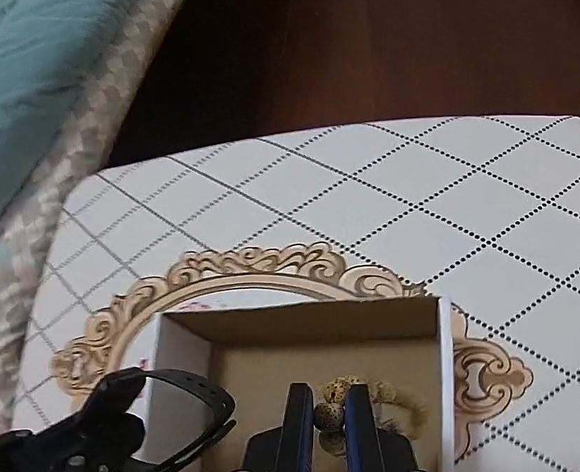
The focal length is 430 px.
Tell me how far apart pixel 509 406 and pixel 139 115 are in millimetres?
1315

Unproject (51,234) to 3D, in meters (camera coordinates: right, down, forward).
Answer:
(-0.309, -0.009, 0.503)

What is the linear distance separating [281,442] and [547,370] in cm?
23.0

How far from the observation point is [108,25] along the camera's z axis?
0.593 metres

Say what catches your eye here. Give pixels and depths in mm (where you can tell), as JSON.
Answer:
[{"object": "tan wooden bracelet", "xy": [331, 392]}, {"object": "box", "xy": [445, 371], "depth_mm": 204}]

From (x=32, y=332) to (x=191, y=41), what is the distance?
1.286 meters

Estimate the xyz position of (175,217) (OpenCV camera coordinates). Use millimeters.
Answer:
(-109, -19, 406)

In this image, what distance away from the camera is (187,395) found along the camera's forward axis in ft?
0.927

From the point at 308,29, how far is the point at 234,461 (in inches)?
49.37

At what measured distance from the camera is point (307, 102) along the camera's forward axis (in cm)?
107.8

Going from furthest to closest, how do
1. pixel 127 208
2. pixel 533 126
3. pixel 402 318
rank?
pixel 127 208 > pixel 533 126 > pixel 402 318

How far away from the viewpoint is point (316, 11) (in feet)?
4.209

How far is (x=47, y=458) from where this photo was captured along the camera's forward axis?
0.153 m

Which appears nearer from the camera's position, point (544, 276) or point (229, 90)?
point (544, 276)

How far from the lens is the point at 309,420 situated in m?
0.106

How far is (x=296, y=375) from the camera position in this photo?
29.3 centimetres

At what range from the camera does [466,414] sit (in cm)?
24.6

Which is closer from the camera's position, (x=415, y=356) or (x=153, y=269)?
(x=415, y=356)
